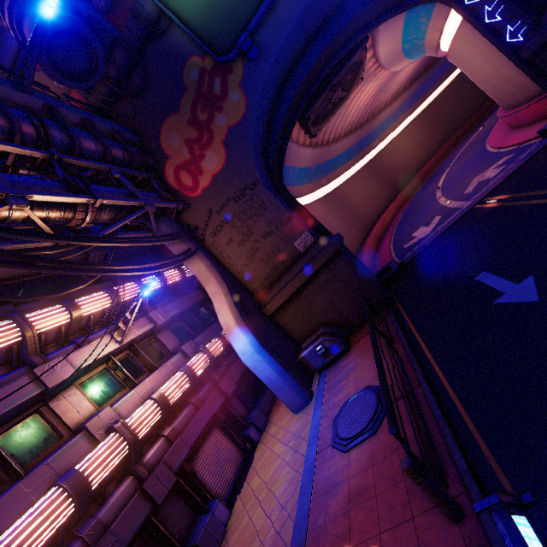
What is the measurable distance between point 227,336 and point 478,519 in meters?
9.46

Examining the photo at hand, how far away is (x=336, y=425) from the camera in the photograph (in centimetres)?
820

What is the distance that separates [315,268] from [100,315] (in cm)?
955

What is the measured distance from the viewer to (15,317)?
27.6ft

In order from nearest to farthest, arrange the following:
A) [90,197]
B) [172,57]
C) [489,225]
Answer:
[90,197], [489,225], [172,57]

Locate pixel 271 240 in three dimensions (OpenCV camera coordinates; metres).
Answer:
(-0.11, -1.71, 14.19)

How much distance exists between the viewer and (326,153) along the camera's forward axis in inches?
1173

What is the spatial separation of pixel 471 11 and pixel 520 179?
9257 mm

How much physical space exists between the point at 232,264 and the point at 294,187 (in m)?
10.8

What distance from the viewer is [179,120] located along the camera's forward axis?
1416 centimetres

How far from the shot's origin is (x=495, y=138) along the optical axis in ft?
75.9

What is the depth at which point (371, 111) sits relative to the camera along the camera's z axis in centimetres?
3634

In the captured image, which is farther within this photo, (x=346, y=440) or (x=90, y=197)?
(x=90, y=197)

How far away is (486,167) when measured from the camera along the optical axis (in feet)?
61.9

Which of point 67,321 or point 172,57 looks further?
point 172,57

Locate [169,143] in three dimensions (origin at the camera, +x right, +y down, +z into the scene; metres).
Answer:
(-5.51, -6.92, 14.52)

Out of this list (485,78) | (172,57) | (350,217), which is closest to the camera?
(172,57)

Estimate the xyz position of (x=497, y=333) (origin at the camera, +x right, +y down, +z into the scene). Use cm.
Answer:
(531, 143, 650)

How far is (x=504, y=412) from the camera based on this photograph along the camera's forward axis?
16.2 feet

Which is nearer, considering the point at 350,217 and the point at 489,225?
the point at 489,225

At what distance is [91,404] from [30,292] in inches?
205

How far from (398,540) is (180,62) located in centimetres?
1858

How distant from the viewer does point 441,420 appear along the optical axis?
5594 millimetres
